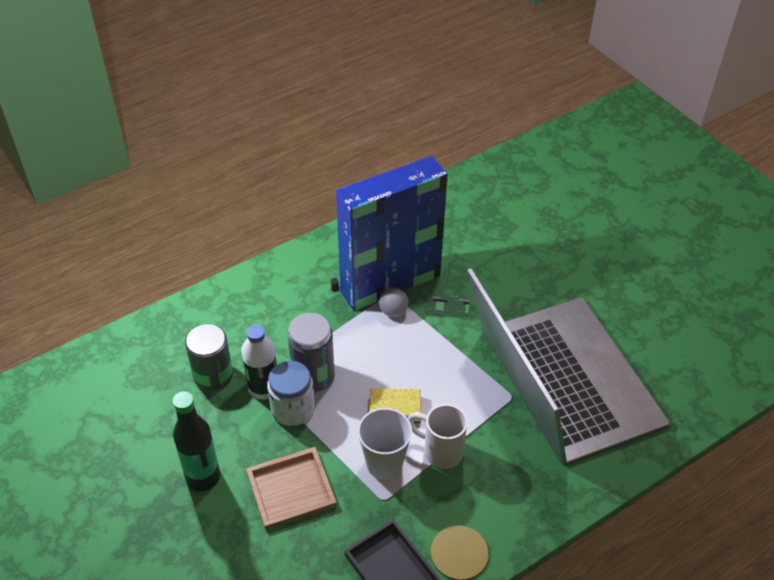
The depth at the ball located at column 393, row 302 is 6.2 ft.
The distance between the camera and pixel column 355, row 557 comes out to 5.3 ft.
Measured in 3D, the distance from the ball located at column 393, row 302 to the sponge located at column 397, row 400 is 0.7 ft.
Along the optical axis, pixel column 176, row 286 lies beyond the jar located at column 291, row 393 by 4.2 ft.
